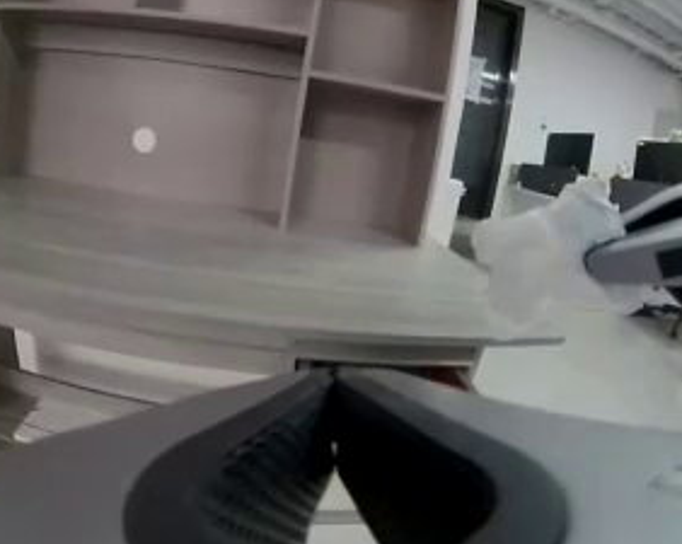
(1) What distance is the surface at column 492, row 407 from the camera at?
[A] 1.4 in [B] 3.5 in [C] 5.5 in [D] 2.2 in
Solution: [B]
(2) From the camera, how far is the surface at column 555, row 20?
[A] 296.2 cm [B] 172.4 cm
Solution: [A]
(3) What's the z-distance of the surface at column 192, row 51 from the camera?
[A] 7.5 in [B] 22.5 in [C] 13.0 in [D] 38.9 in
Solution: [B]
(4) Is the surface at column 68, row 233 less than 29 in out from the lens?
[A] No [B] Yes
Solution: [B]
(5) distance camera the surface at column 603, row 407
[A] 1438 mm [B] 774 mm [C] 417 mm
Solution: [A]
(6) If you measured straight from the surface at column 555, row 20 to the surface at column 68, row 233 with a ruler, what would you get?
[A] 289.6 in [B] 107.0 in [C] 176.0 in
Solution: [C]
